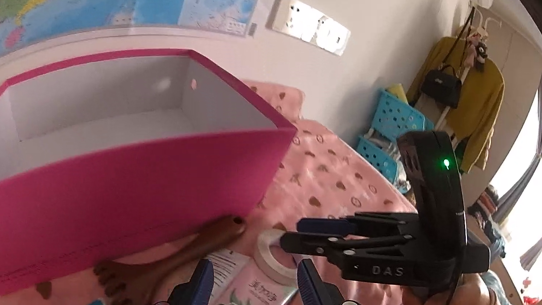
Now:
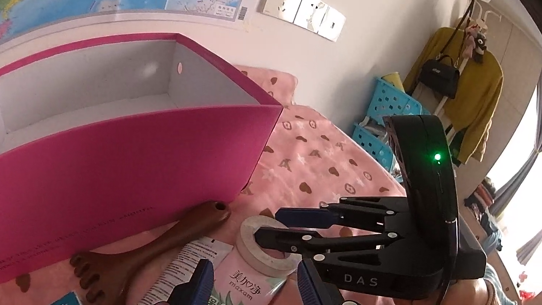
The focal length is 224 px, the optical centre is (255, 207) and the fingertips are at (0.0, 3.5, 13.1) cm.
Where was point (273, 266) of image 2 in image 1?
[287, 275]
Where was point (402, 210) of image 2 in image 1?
[412, 220]
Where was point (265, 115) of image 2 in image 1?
[282, 138]
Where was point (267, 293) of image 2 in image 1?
[282, 300]
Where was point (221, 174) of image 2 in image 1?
[237, 190]
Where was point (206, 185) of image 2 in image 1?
[223, 200]
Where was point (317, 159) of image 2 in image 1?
[325, 173]
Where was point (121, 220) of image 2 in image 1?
[145, 233]
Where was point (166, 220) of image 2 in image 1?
[186, 232]
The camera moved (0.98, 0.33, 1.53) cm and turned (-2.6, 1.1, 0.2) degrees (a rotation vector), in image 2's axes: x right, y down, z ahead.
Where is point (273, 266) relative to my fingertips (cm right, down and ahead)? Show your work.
Match in image 1: (287, 275)
Lens distortion: small
Corrected for the turn = (287, 275) rotated by (2.6, -1.1, -0.2) degrees = (282, 264)
Parallax in x = 282 − 273 = 9 px, too small to triangulate
Estimated depth ≈ 16.3 cm
Right of the camera = (x − centre x) × depth ÷ focal length = (273 − 255) × 16.3 ÷ 224 = 1.3 cm
Down from the camera = (y − centre y) × depth ÷ focal length = (266 − 207) × 16.3 ÷ 224 = 4.3 cm
From the fingertips = (right, down, depth) − fingertips = (1.3, 4.3, 16.3) − (0.0, 3.5, 13.1) = (1.3, 0.8, 3.2) cm
Between the fingers? no
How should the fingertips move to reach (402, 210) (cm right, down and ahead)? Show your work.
Match in image 1: (412, 220)
Lens distortion: too large to triangulate
Estimated depth ≈ 15.9 cm
Right of the camera ≈ 12.4 cm
Down from the camera ≈ 0.3 cm
From the fingertips = (right, down, depth) − fingertips = (12.4, 0.3, 15.9) − (0.0, 3.5, 13.1) = (12.4, -3.2, 2.8) cm
Between the fingers? no
